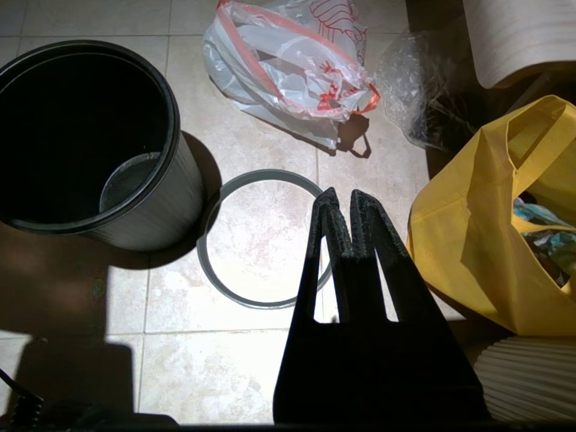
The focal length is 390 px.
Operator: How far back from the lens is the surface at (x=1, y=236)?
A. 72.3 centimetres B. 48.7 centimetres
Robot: A
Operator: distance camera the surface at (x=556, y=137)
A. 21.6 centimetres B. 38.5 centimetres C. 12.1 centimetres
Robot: B
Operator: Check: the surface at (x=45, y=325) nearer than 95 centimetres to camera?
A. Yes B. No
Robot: A
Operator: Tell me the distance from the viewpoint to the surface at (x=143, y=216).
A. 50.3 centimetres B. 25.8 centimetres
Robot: A
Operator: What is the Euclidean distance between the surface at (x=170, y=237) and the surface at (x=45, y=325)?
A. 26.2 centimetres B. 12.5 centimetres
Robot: A
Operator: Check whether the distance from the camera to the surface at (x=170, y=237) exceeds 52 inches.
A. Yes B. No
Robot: B
